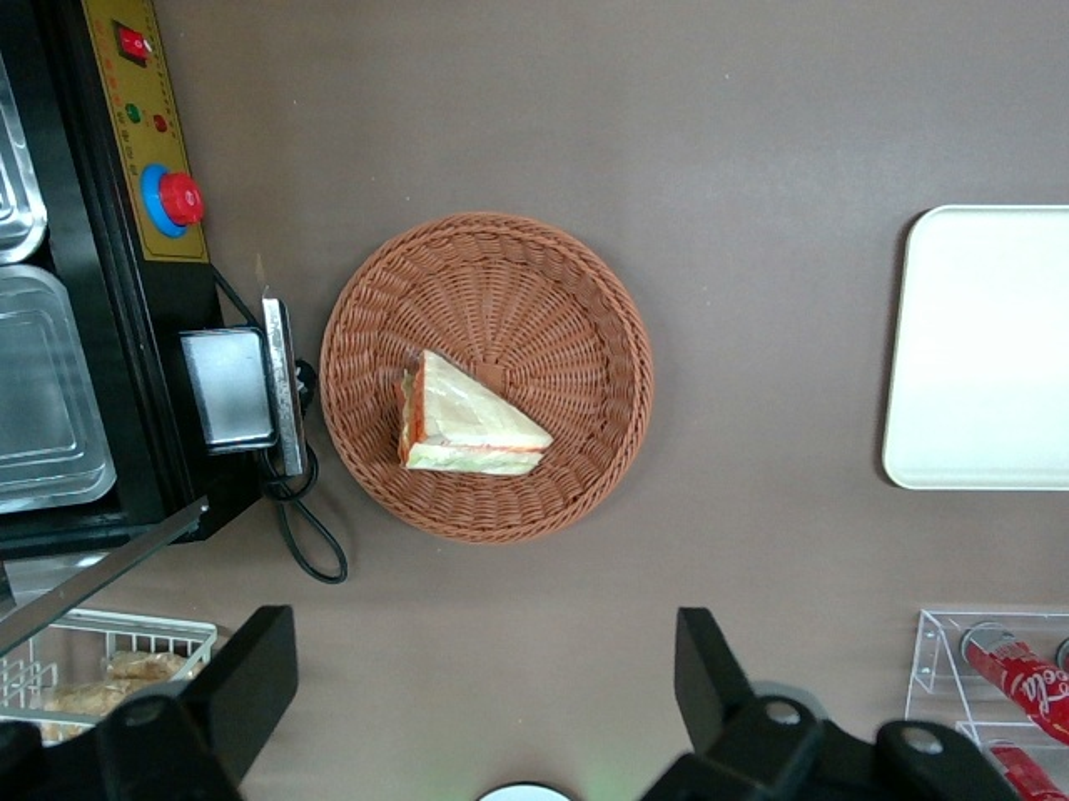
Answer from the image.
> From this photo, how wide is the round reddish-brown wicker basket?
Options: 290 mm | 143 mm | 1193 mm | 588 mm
290 mm
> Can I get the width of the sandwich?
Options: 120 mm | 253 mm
120 mm
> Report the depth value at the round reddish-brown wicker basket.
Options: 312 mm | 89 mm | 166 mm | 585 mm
585 mm
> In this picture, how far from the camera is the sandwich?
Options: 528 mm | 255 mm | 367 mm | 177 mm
528 mm
